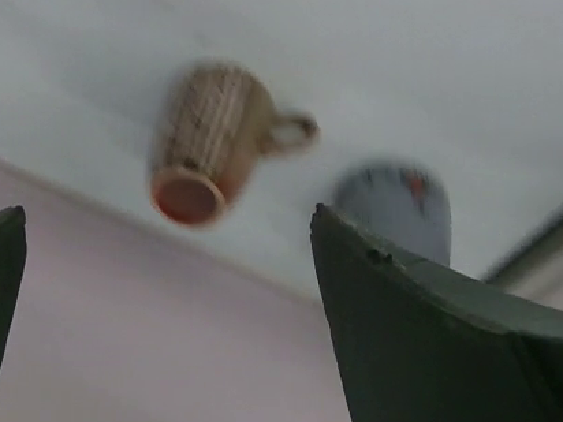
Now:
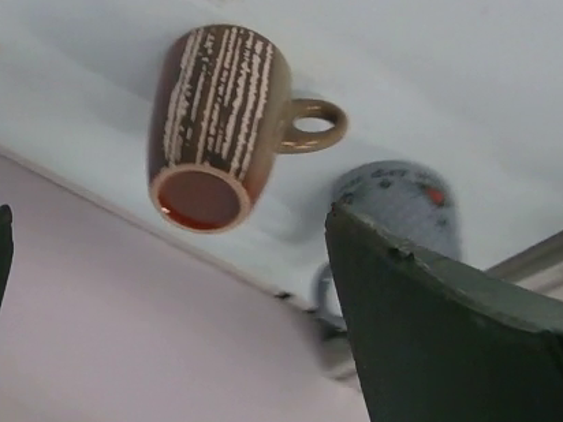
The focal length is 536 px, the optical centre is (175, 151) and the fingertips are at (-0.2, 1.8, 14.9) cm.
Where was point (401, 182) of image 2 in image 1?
[387, 181]
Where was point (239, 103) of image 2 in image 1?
[210, 119]
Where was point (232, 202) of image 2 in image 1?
[210, 198]
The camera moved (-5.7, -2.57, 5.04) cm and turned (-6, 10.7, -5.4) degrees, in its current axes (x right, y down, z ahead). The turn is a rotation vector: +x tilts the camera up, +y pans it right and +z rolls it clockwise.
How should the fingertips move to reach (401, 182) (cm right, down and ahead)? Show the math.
Match in image 1: (387, 181)
Lens distortion: small
With the camera's turn undone = (387, 181) rotated by (6, -10.7, 5.4) degrees = (277, 139)
Shift in x = 277 - 401 = -124 px
Pixels from centre = 277 - 175 = 102 px
Depth = (focal length * move right - pixels from centre * move ahead) / shift = (536 * (-5.7) - 102 * 5.04) / (-124) = (-3055.2 - 514.08) / (-124) = -3569.28 / (-124) = 28.8 cm
Right of the camera = (x - centre x) * depth / focal length = (401 - 175) * 28.8 / 536 = 12.1 cm
Down from the camera = (y - centre y) * depth / focal length = (182 - 151) * 28.8 / 536 = 1.7 cm
Offset = (right, down, depth) - fingertips = (12.1, 1.7, 28.8) - (-0.2, 1.8, 14.9) = (12.3, -0.1, 13.9) cm
Between the fingers? no
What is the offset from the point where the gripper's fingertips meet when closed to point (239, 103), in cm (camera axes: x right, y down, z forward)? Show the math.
Match in image 1: (210, 119)
Lens distortion: small
With the camera's turn undone = (210, 119) rotated by (6, -10.7, 5.4) degrees = (115, 60)
Shift in x = 115 - 239 = -124 px
Pixels from centre = 115 - 175 = -60 px
Depth = (focal length * move right - pixels from centre * move ahead) / shift = (536 * (-5.7) - (-60) * 5.04) / (-124) = (-3055.2 - (-302.4)) / (-124) = -2752.8 / (-124) = 22.2 cm
Right of the camera = (x - centre x) * depth / focal length = (239 - 175) * 22.2 / 536 = 2.7 cm
Down from the camera = (y - centre y) * depth / focal length = (103 - 151) * 22.2 / 536 = -2.0 cm
Offset = (right, down, depth) - fingertips = (2.7, -2.0, 22.2) - (-0.2, 1.8, 14.9) = (2.9, -3.8, 7.3) cm
Between the fingers? no
